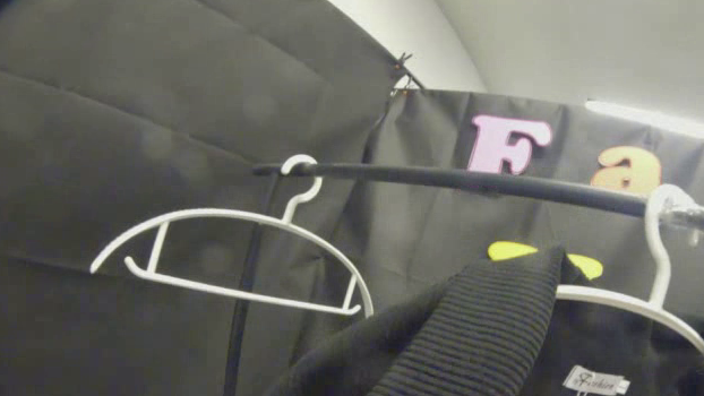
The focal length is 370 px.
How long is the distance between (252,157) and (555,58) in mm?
2628

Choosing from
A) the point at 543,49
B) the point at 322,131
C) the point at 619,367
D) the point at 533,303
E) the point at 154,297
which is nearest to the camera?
the point at 533,303

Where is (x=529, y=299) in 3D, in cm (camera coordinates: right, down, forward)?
(7.0, 4.4, 12.6)

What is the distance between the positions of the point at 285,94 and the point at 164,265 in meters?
0.715

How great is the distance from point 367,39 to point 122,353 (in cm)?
158.0

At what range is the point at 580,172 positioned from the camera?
1007 mm

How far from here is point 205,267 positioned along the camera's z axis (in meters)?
0.950

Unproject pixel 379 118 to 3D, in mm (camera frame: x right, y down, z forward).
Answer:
(104, -387, 1502)

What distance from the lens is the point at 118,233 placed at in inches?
30.75

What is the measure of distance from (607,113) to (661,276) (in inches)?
48.15

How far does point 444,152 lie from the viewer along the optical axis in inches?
50.21

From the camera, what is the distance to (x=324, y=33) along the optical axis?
1313mm

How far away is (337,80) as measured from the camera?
53.42 inches

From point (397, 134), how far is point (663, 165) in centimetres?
98.1

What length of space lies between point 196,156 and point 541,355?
39.19 inches

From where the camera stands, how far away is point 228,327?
3.211 ft

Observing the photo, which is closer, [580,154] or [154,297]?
[154,297]

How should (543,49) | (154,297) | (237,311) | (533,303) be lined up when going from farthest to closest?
(543,49), (154,297), (237,311), (533,303)

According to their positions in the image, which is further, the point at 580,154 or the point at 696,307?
the point at 580,154

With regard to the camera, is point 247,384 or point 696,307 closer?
point 696,307

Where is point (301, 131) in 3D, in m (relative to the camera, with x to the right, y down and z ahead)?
(-0.179, -0.263, 1.234)

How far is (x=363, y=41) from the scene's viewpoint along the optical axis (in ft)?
4.833

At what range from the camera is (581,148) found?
1048mm
